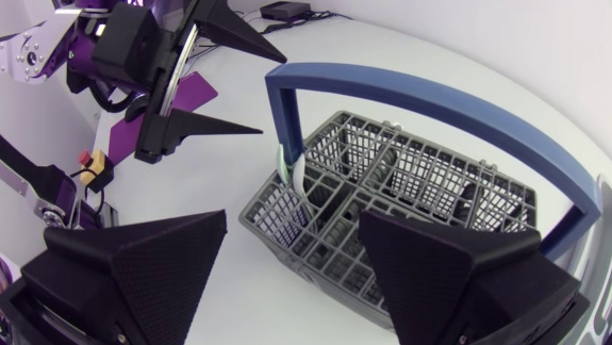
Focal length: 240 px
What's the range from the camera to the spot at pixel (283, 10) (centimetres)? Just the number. 79.4
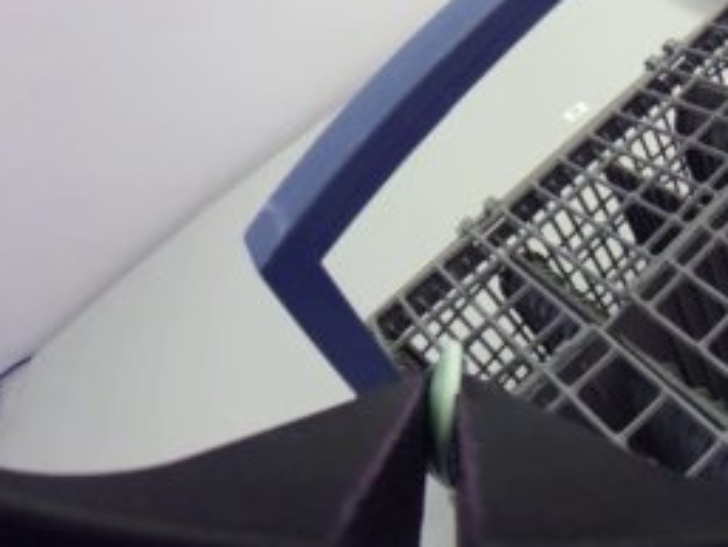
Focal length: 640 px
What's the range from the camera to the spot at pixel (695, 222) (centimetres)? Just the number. 16.5
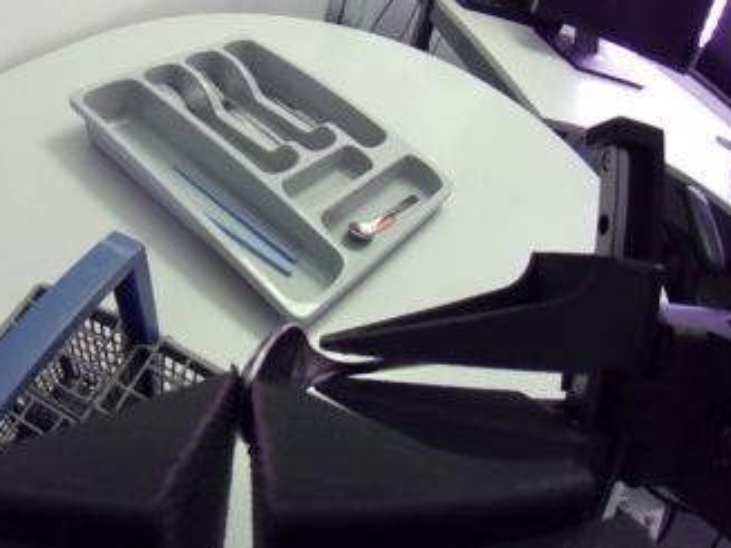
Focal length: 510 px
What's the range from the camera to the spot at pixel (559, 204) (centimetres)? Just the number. 70.1
